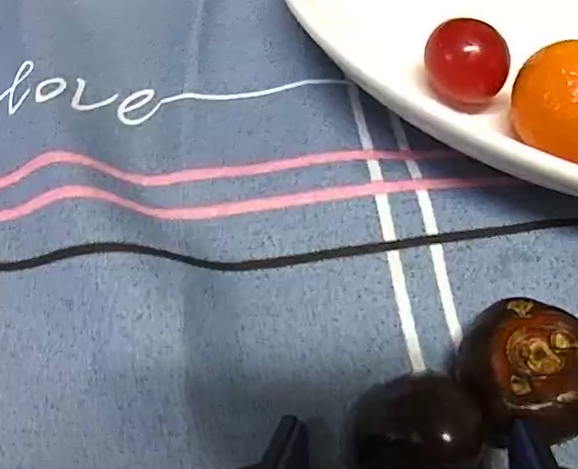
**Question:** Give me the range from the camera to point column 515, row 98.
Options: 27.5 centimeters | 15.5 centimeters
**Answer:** 15.5 centimeters

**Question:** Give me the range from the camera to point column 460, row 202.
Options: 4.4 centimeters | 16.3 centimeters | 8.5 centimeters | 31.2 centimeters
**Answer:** 16.3 centimeters

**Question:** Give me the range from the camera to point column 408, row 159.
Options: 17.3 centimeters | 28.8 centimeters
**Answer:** 17.3 centimeters

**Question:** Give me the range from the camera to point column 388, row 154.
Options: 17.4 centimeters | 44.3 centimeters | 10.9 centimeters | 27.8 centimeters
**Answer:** 17.4 centimeters

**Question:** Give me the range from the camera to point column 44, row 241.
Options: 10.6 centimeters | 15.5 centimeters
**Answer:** 15.5 centimeters

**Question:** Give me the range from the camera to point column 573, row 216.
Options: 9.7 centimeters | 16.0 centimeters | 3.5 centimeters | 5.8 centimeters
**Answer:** 16.0 centimeters

